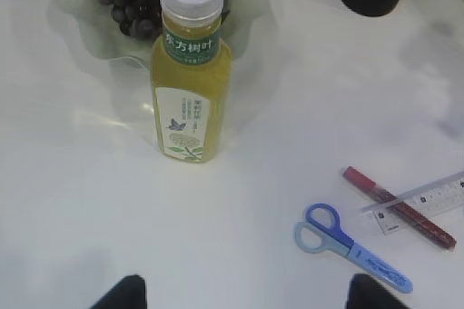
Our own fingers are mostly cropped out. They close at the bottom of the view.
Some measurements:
1. Is the ruler less than 160 mm from the gripper's fingertips? Answer yes or no.
No.
2. Identify whether the bottle seen at (191,56) is left or right of the gripper in the image.
Left, no doubt.
3. Compute the distance along the gripper's forward axis from the finger tips to the bottle seen at (191,56).
Around 226 mm forward.
4. Tool frame: the bottle seen at (191,56)'s up/down offset from the tool axis?
Approximately 46 mm up.
